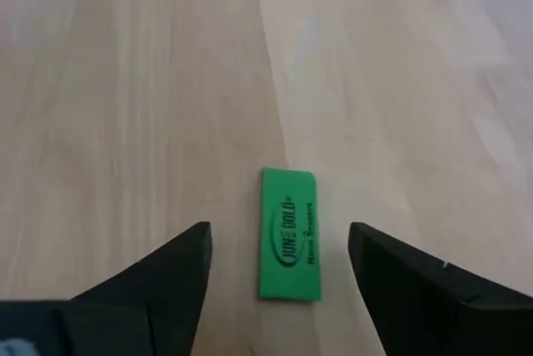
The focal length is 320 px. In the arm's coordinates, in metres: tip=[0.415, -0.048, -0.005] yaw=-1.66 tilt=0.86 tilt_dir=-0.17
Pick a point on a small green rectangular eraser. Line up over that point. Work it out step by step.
Small green rectangular eraser: pixel (289, 226)
Spot straight below the gripper: (279, 233)
Error right in the picture ≈ 0.004 m
Error up in the picture ≈ 0.003 m
Picture right, in the arm's axes = (cos(yaw), sin(yaw)) = (cos(-1.66), sin(-1.66)) = (-0.089, -0.996)
Picture up, in the arm's axes = (-sin(yaw), cos(yaw)) = (0.996, -0.089)
Move = error right × picture right + error up × picture up = 0.004 × (-0.089, -0.996) + 0.003 × (0.996, -0.089) = (0.003, -0.004) m
Goal = tip + move = (0.415, -0.048) + (0.003, -0.004) = (0.418, -0.052) m
Length of the move = √(0.003² + (-0.004)²) = 0.005 m
Lined up already (within 0.02 m)? 0.005 < 0.02, so yes
